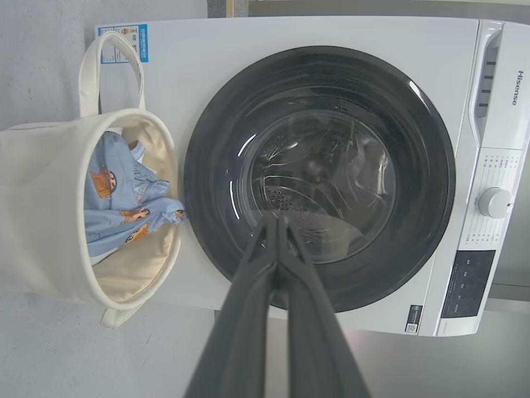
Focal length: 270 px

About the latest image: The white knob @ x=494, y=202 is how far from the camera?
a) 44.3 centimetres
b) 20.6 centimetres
a) 44.3 centimetres
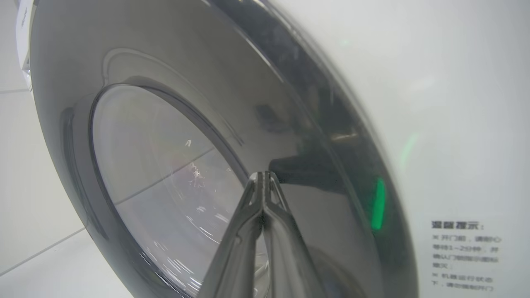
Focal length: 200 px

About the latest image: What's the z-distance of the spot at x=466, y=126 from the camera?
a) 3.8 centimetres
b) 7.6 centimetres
b) 7.6 centimetres
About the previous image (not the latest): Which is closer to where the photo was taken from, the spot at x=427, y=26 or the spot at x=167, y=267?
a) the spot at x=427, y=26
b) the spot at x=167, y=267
a) the spot at x=427, y=26
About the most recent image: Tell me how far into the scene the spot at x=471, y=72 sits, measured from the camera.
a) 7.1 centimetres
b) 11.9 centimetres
a) 7.1 centimetres
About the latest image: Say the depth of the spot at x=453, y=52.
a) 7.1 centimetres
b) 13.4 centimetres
a) 7.1 centimetres
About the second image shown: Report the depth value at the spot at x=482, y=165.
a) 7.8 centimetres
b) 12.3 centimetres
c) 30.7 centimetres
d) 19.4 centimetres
a) 7.8 centimetres
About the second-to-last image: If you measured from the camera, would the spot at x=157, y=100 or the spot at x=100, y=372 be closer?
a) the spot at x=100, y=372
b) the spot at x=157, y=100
b) the spot at x=157, y=100
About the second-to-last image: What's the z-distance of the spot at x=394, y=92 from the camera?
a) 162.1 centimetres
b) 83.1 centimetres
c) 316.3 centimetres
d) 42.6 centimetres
d) 42.6 centimetres
